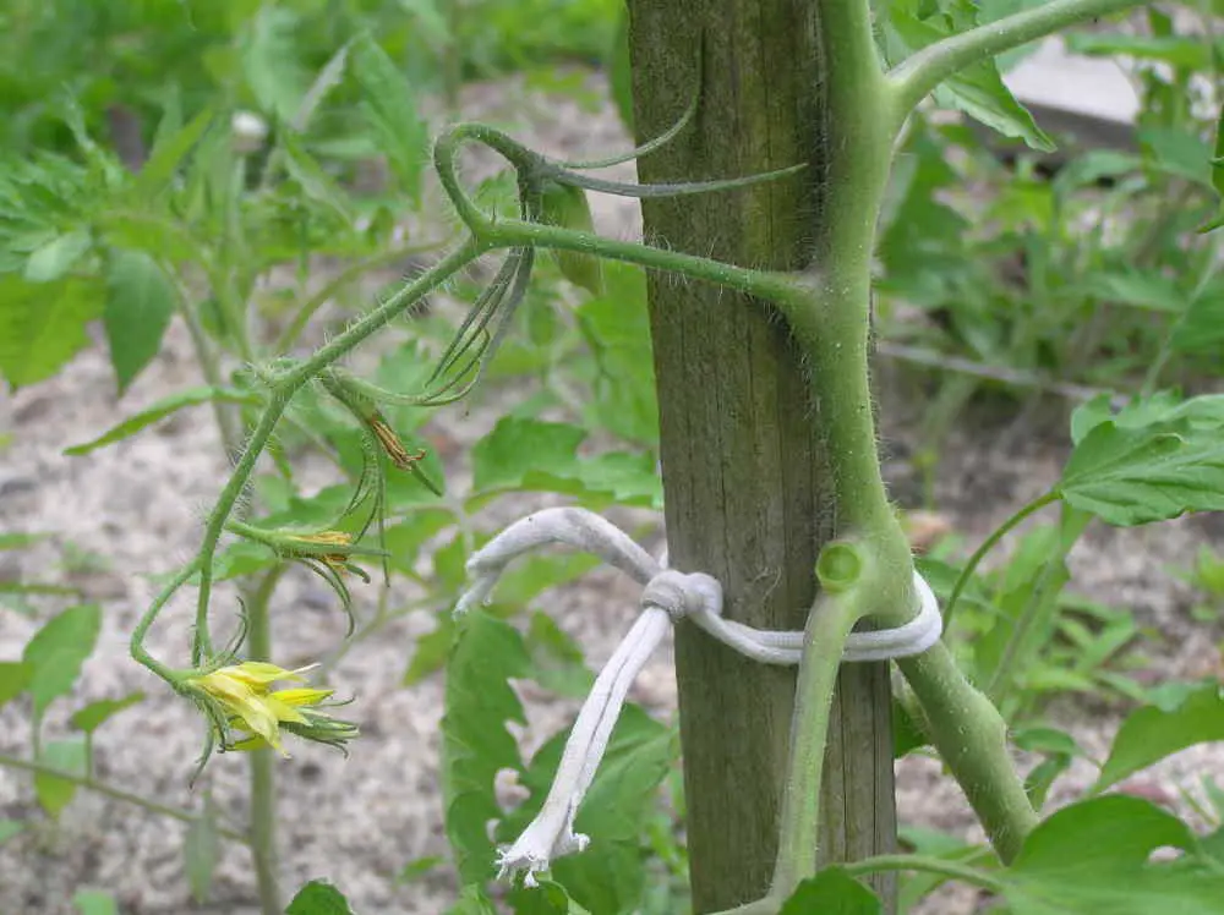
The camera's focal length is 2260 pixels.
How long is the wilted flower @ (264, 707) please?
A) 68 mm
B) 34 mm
B
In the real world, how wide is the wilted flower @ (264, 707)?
16 mm.
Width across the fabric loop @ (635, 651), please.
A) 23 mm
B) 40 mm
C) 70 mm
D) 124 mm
C
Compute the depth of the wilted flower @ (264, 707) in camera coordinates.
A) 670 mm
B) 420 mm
B
